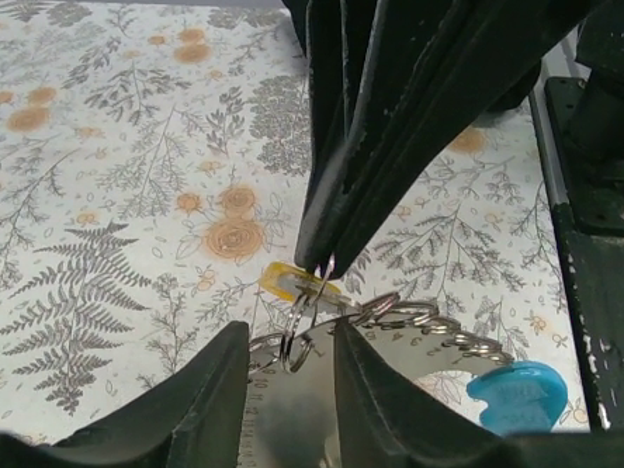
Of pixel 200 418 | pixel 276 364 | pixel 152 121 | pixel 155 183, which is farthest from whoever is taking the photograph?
pixel 152 121

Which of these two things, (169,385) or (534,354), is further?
(534,354)

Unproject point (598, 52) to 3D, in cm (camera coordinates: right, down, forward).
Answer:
(19.6, -12.4, 38.3)

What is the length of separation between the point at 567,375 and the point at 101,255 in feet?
1.062

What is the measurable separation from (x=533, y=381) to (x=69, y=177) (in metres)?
0.410

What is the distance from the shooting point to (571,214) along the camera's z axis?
0.415 m

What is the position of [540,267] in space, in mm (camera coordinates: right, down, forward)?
(159, 24, 383)

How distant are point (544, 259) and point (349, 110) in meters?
0.305

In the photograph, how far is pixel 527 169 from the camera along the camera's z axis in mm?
455

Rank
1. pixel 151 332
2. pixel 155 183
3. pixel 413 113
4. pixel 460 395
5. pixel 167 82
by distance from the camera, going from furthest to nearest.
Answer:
pixel 167 82
pixel 155 183
pixel 151 332
pixel 460 395
pixel 413 113

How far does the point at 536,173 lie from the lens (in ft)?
1.479

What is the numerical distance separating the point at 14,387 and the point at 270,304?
0.545ft

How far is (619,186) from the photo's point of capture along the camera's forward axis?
420mm

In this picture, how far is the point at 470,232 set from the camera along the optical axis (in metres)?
0.407

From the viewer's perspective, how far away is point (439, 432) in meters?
0.075

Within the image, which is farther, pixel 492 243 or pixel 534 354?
pixel 492 243

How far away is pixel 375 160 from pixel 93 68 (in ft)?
1.791

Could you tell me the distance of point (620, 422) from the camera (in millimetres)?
304

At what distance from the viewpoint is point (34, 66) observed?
1.924 ft

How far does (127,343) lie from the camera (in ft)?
1.133

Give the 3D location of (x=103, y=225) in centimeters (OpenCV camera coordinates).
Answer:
(-16.1, -0.6, 41.9)

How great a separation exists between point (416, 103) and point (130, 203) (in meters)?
0.363
